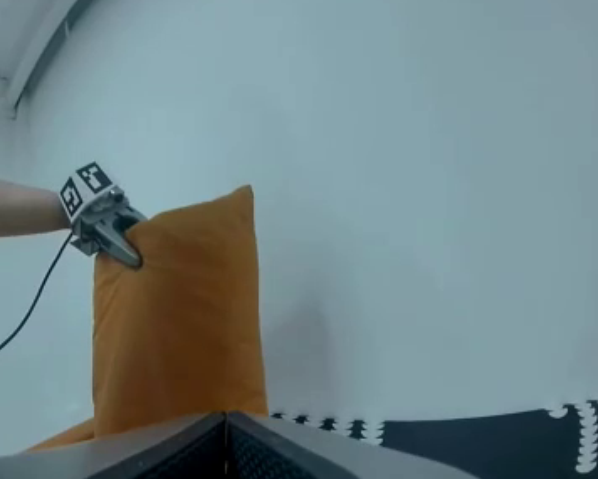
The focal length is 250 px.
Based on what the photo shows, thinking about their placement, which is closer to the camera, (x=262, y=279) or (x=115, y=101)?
(x=262, y=279)

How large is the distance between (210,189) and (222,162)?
2.85 inches

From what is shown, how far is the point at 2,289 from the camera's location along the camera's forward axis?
781 mm

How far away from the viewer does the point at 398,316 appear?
474 millimetres

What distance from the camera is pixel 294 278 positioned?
542mm

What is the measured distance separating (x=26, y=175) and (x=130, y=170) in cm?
111.0

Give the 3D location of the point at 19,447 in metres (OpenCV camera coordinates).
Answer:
(-1.485, 1.087, 0.528)

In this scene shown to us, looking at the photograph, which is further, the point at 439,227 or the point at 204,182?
the point at 204,182

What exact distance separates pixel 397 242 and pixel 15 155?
6.870ft

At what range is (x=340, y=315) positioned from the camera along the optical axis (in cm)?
50.7

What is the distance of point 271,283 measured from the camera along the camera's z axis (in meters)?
0.555

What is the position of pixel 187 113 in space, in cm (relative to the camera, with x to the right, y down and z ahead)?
(-29.1, -36.7, 65.4)

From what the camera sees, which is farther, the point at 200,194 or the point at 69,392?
the point at 69,392

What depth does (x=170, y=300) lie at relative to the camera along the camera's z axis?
0.322m

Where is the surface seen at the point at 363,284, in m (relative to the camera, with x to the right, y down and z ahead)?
(0.127, 0.085, 0.499)

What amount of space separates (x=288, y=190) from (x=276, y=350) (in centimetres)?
35.5

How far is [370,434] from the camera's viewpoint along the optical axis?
395 millimetres

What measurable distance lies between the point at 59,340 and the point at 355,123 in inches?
58.64

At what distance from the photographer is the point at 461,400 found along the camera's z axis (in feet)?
1.367

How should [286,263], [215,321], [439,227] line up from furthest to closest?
1. [286,263]
2. [439,227]
3. [215,321]

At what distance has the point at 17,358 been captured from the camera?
73.5 cm

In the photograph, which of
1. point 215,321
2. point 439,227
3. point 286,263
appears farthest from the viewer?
point 286,263

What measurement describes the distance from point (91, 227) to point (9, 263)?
4.496ft
